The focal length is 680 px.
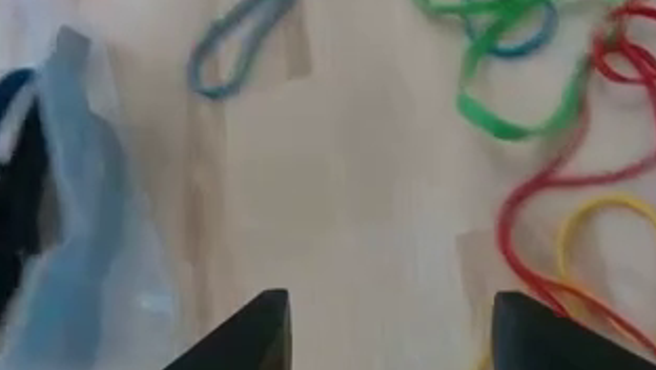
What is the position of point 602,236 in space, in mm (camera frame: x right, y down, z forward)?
(83, 16, 205)

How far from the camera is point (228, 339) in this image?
85 mm

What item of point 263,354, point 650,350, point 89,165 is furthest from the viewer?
point 89,165

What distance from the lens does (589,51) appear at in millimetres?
224

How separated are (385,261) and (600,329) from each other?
7.2 cm

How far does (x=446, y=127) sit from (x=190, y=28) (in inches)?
5.31

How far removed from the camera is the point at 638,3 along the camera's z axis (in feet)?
0.727

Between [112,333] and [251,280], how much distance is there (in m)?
0.068

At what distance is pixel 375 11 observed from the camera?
267 millimetres

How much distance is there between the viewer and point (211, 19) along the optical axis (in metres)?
0.305

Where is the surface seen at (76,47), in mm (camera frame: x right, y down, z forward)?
(-115, -63, 313)

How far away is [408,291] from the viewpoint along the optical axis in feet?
0.746

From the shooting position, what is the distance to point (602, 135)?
8.44 inches

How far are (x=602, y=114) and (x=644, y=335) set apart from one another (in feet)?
0.229

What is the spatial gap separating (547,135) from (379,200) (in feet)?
0.200

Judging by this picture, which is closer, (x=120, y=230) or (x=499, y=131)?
(x=499, y=131)

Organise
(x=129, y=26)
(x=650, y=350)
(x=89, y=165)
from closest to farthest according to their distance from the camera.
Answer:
(x=650, y=350), (x=89, y=165), (x=129, y=26)

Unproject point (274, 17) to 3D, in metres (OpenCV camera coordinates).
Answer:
(-0.023, -0.070, 0.289)

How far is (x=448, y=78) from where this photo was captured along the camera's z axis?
244 millimetres

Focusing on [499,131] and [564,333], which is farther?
[499,131]

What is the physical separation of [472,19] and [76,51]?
0.587 ft

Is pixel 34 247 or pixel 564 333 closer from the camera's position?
pixel 564 333

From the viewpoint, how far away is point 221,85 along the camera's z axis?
29.0 centimetres
